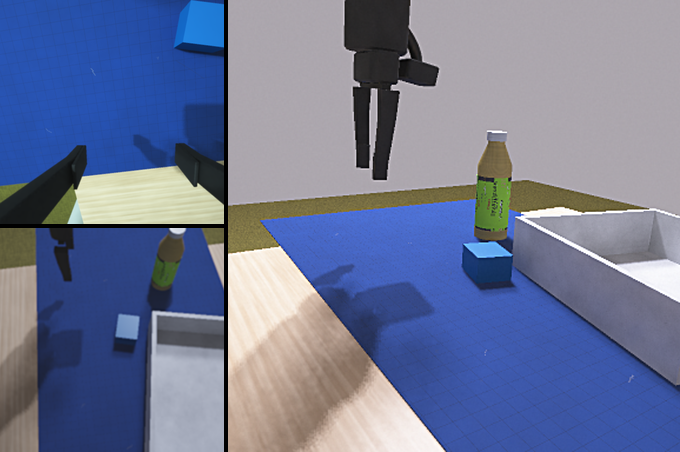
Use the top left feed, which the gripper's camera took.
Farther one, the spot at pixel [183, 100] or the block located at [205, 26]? spot at pixel [183, 100]
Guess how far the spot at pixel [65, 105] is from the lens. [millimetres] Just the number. 231
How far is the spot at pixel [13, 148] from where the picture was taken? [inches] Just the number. 9.9
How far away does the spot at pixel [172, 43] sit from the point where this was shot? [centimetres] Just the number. 20.3
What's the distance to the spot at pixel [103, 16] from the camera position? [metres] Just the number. 0.202
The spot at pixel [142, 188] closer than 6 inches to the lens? no
